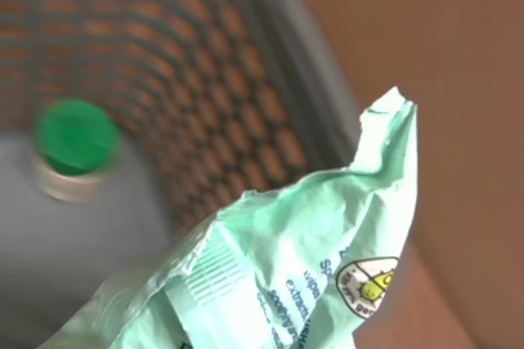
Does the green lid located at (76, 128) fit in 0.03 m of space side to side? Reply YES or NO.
NO.

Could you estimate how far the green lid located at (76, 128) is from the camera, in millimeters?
362 mm.

